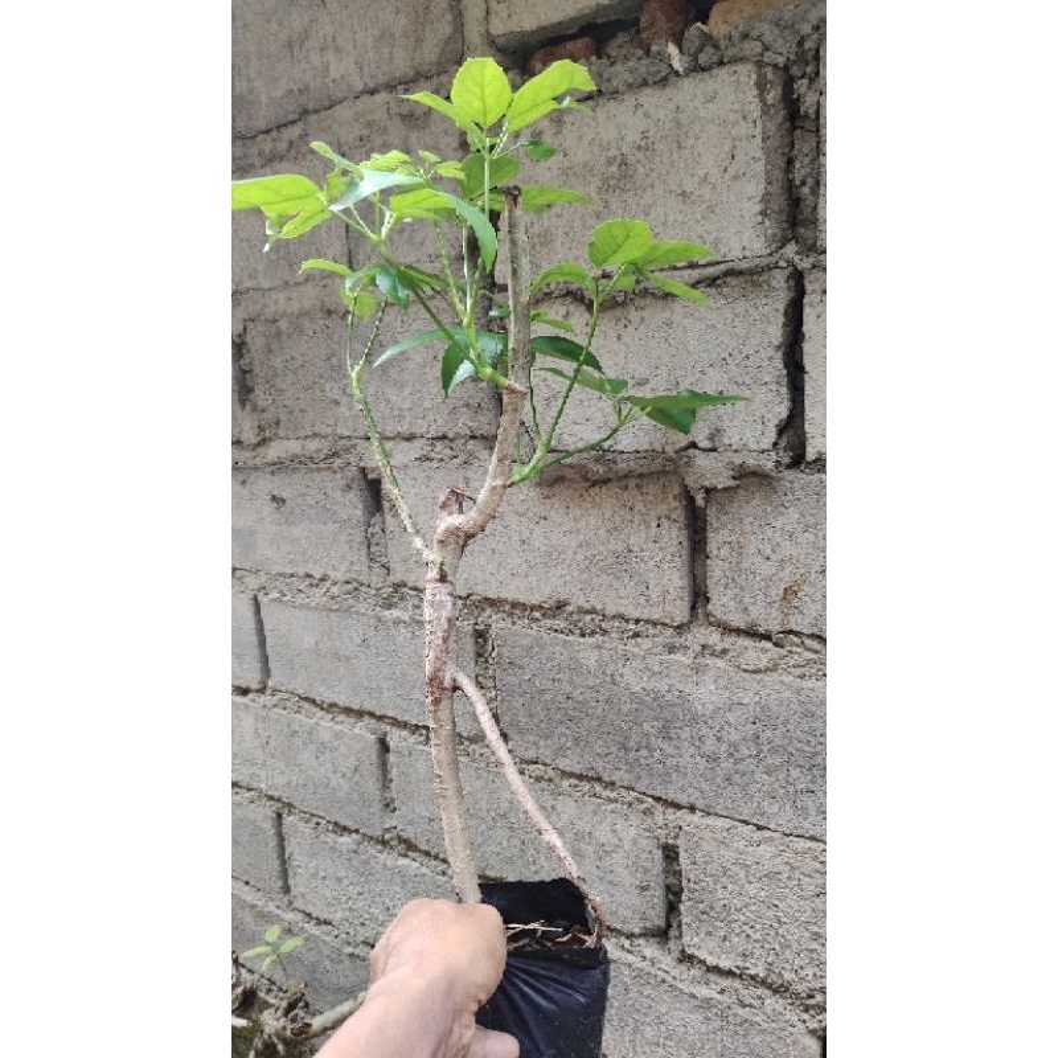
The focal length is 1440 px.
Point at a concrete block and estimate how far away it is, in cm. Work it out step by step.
Location: (667, 726)
Edge pixels: (497, 673), (823, 771)
Apparent span = √((823 - 497)² + (771 - 673)²) = 340 px
Physical span ≈ 29.8 cm
Depth = focal length · physical span / apparent span = 1440 · 29.8 / 340 = 126.2 cm
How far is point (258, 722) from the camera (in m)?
1.674
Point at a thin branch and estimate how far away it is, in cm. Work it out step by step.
Location: (509, 390)
Edge pixels: (483, 530), (517, 195)
Apparent span = √((517 - 483)² + (530 - 195)²) = 337 px
Physical span ≈ 23.9 cm
Depth = focal length · physical span / apparent span = 1440 · 23.9 / 337 = 102.1 cm
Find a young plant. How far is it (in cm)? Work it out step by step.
Location: (476, 343)
Edge pixels: (463, 65), (476, 898)
Apparent span = √((476 - 463)² + (898 - 65)²) = 833 px
Physical span ≈ 60.8 cm
Depth = focal length · physical span / apparent span = 1440 · 60.8 / 833 = 105.1 cm
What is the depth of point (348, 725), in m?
1.561
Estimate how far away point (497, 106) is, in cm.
96.0
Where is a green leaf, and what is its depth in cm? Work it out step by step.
Location: (684, 400)
Edge pixels: (627, 401), (746, 398)
Apparent span = √((746 - 627)² + (401 - 398)²) = 119 px
Physical span ≈ 9.1 cm
Depth = focal length · physical span / apparent span = 1440 · 9.1 / 119 = 110.1 cm
